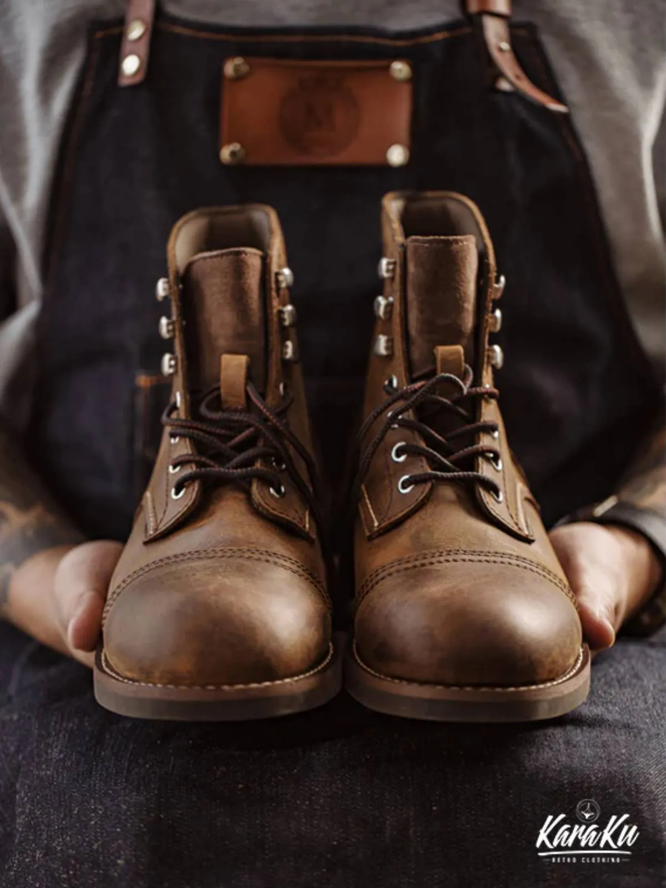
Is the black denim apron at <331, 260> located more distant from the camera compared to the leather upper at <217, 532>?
Yep.
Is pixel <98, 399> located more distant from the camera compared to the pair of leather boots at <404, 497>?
Yep.
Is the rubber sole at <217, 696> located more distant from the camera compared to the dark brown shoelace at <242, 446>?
Nope.
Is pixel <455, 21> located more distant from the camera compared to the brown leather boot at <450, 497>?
Yep.
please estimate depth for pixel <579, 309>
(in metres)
0.832 metres.
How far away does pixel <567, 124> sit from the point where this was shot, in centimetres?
81.0 centimetres.
